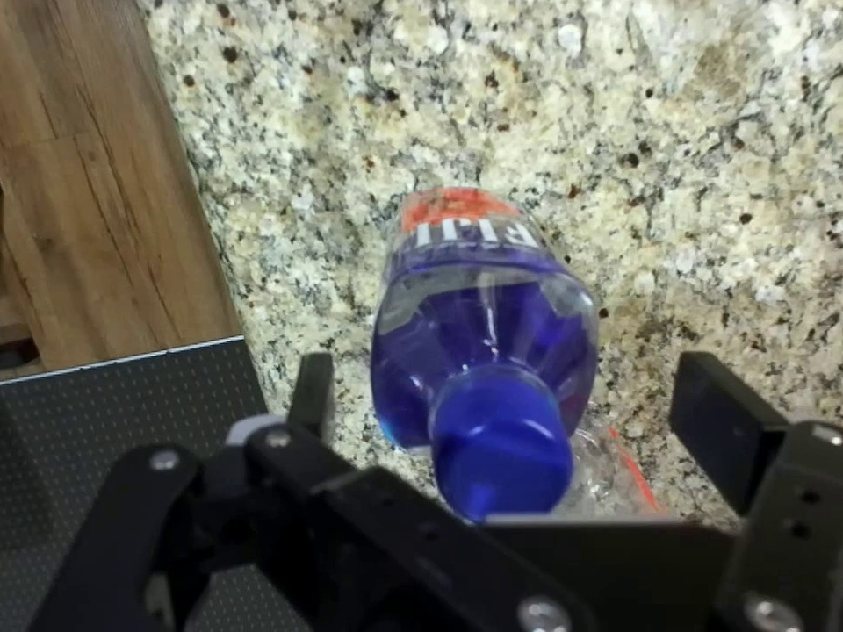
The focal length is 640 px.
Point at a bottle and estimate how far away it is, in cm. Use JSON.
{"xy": [484, 358], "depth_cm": 15.5}
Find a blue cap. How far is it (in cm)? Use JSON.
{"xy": [500, 435], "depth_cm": 13.1}
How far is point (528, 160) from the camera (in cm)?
28.8
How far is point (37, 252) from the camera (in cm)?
121.4
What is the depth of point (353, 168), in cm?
29.2
